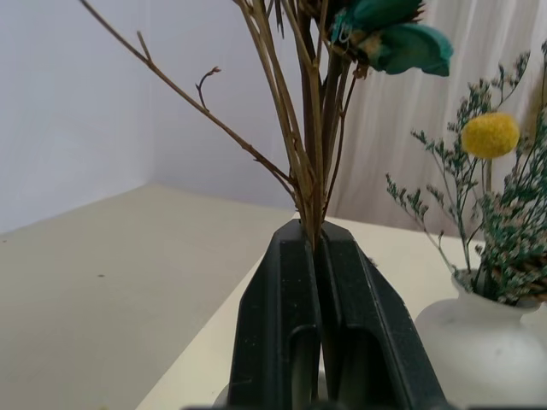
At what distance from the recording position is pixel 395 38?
77mm

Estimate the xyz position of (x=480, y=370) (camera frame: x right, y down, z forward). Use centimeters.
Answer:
(11.6, 9.1, 18.6)

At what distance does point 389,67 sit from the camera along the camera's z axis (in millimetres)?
80

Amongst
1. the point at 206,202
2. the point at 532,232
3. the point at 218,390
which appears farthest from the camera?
the point at 206,202

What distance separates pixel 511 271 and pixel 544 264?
1.4 cm

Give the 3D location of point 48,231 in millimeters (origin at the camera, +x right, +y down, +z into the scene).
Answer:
(-368, 39, 550)

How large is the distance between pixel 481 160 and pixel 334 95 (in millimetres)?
156

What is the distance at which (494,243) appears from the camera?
17.5 centimetres

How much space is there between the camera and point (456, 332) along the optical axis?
197 millimetres

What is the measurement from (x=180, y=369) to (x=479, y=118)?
0.296m

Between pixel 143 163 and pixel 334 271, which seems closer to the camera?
pixel 334 271

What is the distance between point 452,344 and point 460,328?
11mm

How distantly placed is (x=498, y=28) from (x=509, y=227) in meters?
1.202

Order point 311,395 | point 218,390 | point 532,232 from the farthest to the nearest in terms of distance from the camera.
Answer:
1. point 218,390
2. point 532,232
3. point 311,395

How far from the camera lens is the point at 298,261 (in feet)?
0.233

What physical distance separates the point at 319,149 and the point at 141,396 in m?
0.278

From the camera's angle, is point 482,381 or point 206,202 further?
point 206,202

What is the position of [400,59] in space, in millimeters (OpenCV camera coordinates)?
(30, -35, 79)

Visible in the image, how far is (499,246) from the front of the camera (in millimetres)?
170

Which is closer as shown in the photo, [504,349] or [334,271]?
[334,271]

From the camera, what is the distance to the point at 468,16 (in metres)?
1.050

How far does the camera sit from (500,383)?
7.29 inches

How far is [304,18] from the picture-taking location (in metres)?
0.081
